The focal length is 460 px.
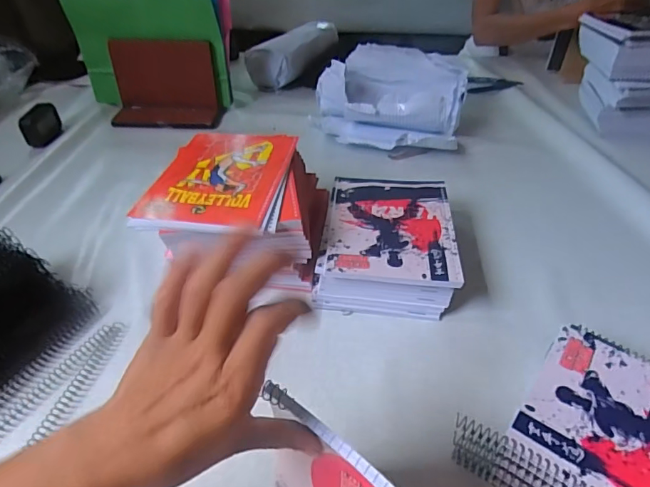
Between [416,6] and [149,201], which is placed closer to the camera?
[149,201]

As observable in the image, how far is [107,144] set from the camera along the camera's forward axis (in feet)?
2.689

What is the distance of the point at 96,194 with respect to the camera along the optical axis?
2.383ft

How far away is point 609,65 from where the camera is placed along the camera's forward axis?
76.8cm

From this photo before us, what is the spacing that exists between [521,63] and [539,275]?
0.772 meters

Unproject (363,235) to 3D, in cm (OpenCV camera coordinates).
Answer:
(4.6, -1.0, 53.8)

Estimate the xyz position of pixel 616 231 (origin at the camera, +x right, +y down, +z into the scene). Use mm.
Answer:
(393, -17, 614)

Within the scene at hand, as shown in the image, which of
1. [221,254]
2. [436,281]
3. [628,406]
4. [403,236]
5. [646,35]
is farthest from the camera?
[646,35]

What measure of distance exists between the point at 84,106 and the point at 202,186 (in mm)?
574

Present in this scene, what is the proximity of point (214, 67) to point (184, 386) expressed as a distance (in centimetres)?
77.0

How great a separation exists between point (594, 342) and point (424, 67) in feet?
2.070

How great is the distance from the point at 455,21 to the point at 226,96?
1759mm

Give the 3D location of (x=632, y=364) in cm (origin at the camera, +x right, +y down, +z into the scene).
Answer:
(27.4, 10.8, 40.5)

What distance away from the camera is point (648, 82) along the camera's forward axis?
763 mm

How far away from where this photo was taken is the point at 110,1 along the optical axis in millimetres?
789

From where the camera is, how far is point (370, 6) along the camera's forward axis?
2212 millimetres

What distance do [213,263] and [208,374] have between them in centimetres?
5.5

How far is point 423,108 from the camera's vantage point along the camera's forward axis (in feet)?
2.521

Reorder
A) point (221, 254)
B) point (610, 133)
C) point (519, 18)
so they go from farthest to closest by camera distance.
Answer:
1. point (519, 18)
2. point (610, 133)
3. point (221, 254)

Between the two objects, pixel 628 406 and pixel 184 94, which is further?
pixel 184 94

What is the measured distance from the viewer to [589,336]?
1.415ft

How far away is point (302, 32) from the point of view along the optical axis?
1.079 metres

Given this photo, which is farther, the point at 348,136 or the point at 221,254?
the point at 348,136
